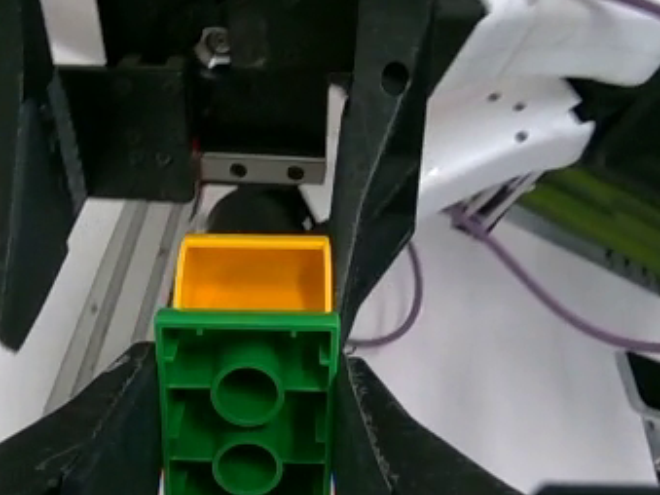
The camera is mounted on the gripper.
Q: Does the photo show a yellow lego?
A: yes
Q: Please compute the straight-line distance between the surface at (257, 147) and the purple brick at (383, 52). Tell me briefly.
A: I don't see any purple brick in this image.
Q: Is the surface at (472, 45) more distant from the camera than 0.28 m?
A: yes
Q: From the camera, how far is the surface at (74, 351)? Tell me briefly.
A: The camera is 0.532 m from the surface at (74, 351).
